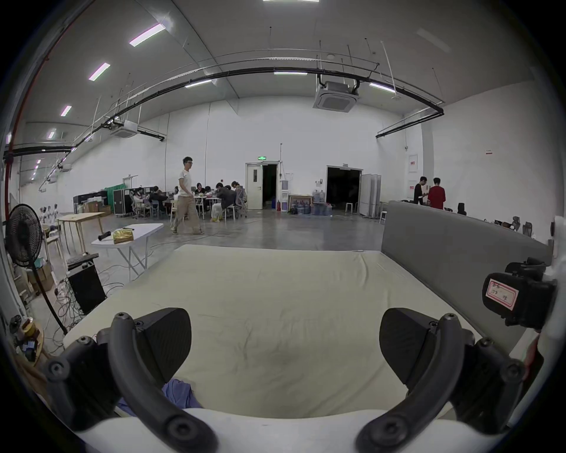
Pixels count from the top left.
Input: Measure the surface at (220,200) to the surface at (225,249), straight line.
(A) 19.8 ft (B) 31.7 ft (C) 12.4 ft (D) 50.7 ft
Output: C
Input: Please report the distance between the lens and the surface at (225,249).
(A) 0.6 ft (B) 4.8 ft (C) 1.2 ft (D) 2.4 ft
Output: B
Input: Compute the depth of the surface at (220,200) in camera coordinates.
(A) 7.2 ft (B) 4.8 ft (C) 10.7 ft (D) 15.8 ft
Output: D
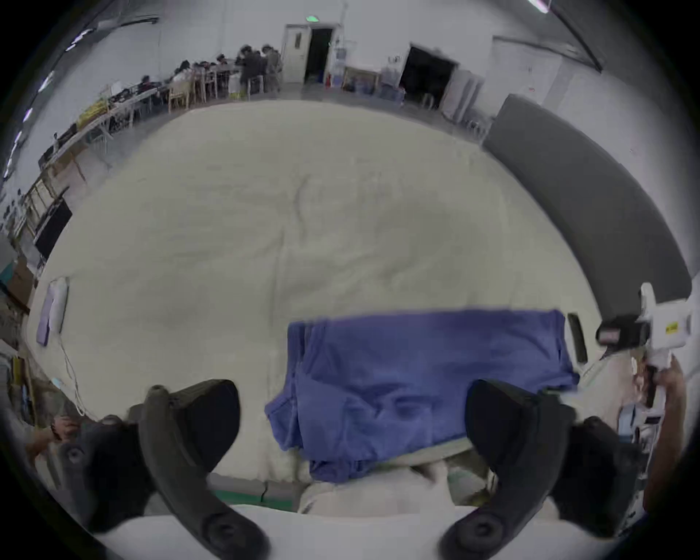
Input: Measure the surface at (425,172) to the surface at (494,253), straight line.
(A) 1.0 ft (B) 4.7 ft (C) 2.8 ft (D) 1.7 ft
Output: A
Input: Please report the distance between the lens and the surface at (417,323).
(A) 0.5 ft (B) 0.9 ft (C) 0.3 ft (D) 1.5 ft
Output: B
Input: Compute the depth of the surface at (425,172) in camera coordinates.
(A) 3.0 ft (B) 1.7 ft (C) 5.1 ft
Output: B
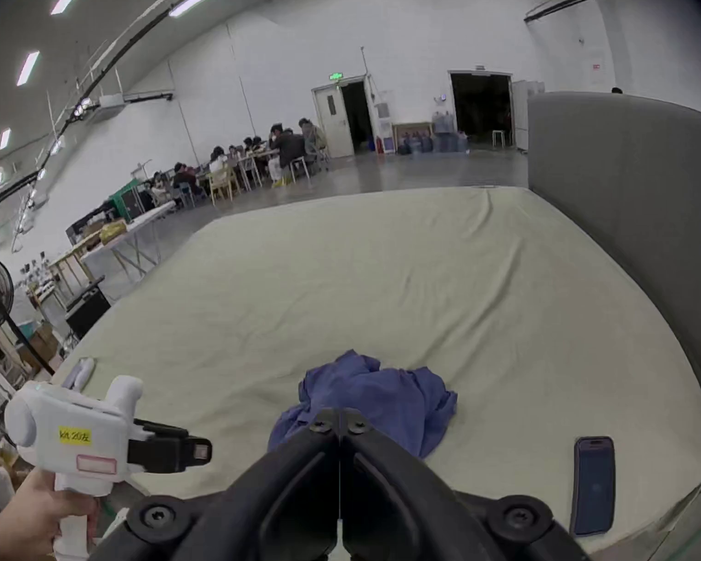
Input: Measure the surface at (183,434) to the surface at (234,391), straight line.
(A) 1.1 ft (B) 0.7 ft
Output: B
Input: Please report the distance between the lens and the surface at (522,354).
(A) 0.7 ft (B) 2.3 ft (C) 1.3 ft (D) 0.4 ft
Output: C
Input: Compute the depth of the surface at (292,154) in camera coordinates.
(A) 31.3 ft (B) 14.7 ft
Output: B
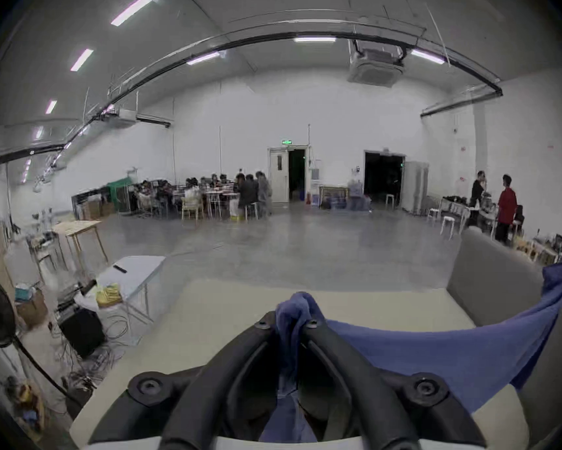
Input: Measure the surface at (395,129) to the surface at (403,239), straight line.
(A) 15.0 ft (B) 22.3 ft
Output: A
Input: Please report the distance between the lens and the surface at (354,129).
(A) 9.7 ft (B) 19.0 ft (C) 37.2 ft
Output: B
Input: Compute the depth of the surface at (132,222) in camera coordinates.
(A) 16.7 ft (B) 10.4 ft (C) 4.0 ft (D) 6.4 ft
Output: A
